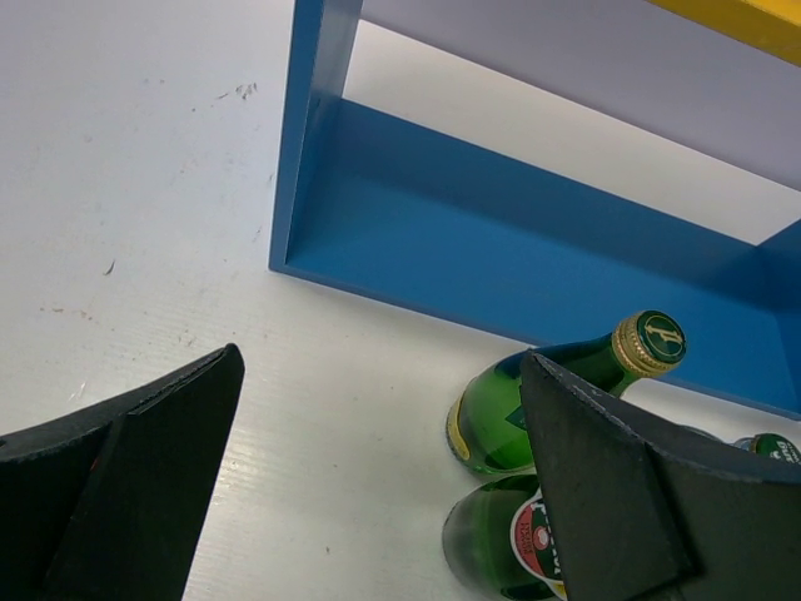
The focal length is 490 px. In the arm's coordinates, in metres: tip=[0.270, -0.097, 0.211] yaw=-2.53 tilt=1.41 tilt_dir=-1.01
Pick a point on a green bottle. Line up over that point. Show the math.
Green bottle: pixel (484, 428)
Spot straight below the gripper: (293, 477)
Error right in the image ≈ 0.102 m
Error up in the image ≈ 0.024 m
Image right, in the arm's axes = (cos(yaw), sin(yaw)) = (cos(-2.53), sin(-2.53)) = (-0.819, -0.574)
Image up, in the arm's axes = (-sin(yaw), cos(yaw)) = (0.574, -0.819)
Move = error right · image right + error up · image up = 0.102 · (-0.819, -0.574) + 0.024 · (0.574, -0.819) = (-0.070, -0.078) m
Goal = tip + move = (0.270, -0.097) + (-0.070, -0.078) = (0.200, -0.175) m
Distance to move = √((-0.070)² + (-0.078)²) = 0.105 m
Already lined up (within 0.02 m)? 0.105 ≥ 0.02, so no
